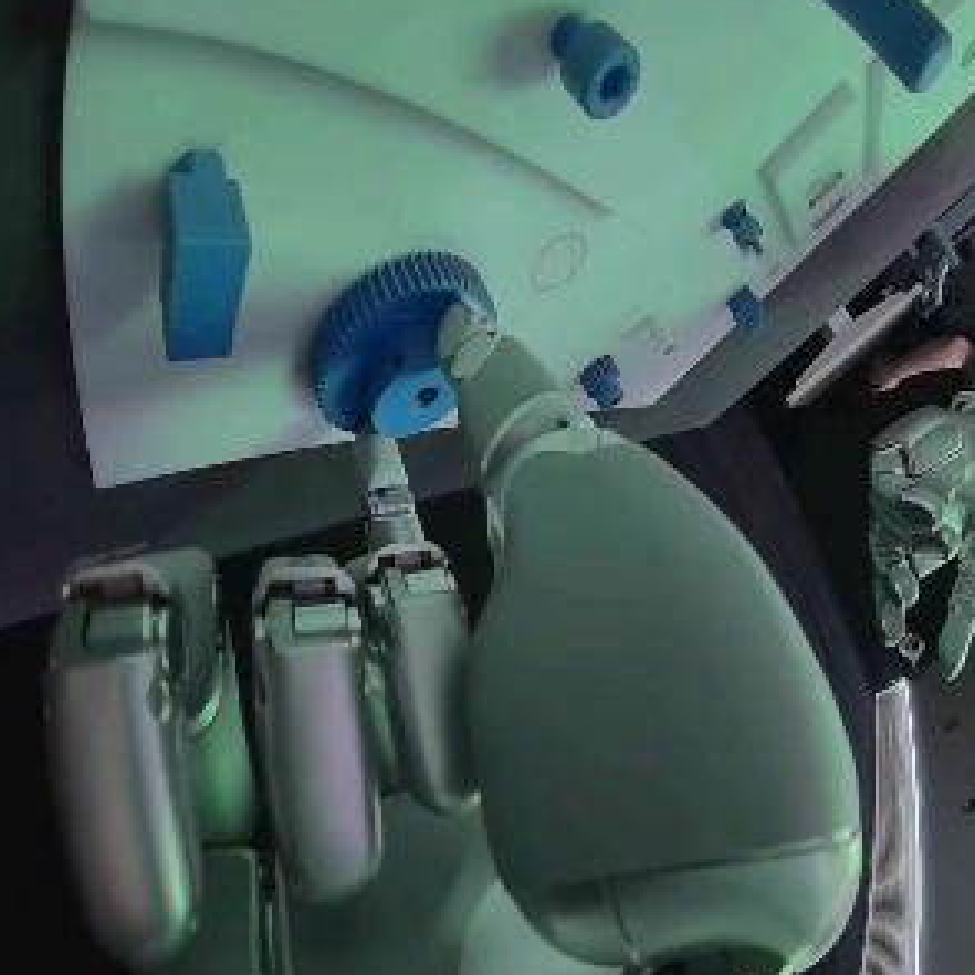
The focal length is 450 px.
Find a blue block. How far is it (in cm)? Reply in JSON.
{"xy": [207, 257], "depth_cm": 5.4}
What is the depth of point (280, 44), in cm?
4.5
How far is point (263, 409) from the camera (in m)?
0.127
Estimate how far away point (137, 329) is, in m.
0.079
